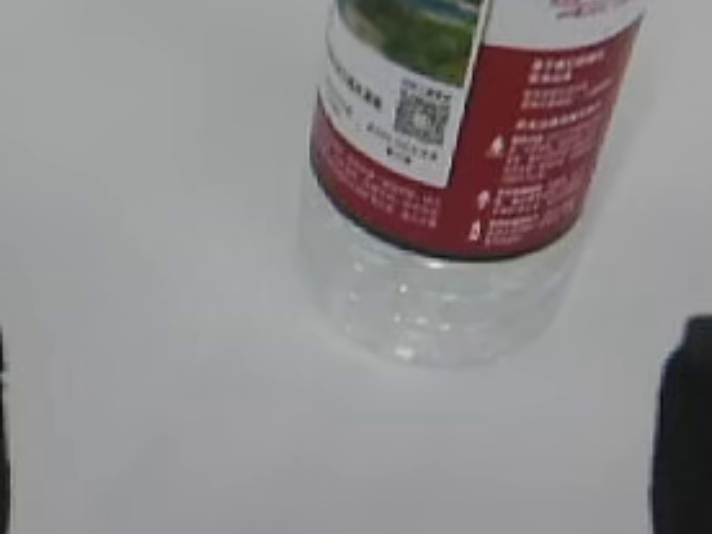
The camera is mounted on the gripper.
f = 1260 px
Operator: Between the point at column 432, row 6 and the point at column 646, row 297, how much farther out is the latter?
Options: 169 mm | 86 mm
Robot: 86 mm
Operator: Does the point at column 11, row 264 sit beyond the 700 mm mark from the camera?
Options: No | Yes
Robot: No
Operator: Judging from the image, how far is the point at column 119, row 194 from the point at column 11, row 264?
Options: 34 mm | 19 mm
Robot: 34 mm
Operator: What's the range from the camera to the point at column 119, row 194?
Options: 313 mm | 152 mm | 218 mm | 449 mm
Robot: 313 mm
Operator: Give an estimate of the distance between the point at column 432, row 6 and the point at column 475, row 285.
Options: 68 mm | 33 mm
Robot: 68 mm
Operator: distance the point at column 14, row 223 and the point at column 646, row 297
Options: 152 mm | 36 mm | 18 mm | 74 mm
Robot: 152 mm
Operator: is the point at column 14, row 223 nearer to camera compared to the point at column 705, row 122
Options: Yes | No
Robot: Yes
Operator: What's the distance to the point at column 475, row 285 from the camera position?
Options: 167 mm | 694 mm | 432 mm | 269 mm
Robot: 269 mm
